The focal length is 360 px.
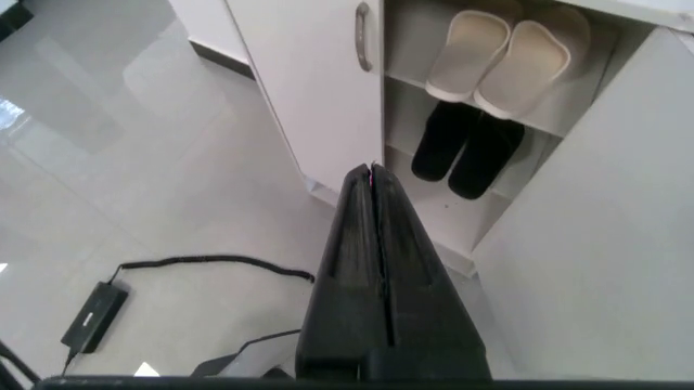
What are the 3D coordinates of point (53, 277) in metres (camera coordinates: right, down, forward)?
(-0.917, 0.269, 1.105)

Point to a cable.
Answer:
[195,259]

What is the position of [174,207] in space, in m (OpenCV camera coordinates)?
(-0.570, 0.048, 1.179)

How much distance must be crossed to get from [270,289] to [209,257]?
22.3 cm

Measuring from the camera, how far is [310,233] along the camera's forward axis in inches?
43.68

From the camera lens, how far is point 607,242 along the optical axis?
1.479 ft

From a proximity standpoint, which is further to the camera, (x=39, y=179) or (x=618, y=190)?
(x=39, y=179)

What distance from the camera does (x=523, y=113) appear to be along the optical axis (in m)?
0.534

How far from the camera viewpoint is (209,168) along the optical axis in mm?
1242

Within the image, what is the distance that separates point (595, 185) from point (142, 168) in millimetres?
1315

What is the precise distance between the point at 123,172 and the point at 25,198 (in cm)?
34.8

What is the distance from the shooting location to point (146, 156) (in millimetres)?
1271

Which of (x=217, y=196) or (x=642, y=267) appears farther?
(x=217, y=196)

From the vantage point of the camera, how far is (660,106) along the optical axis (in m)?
0.341

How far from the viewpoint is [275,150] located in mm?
1251

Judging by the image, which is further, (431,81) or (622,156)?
(431,81)

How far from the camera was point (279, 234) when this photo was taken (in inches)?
43.89

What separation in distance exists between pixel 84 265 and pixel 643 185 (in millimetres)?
1386
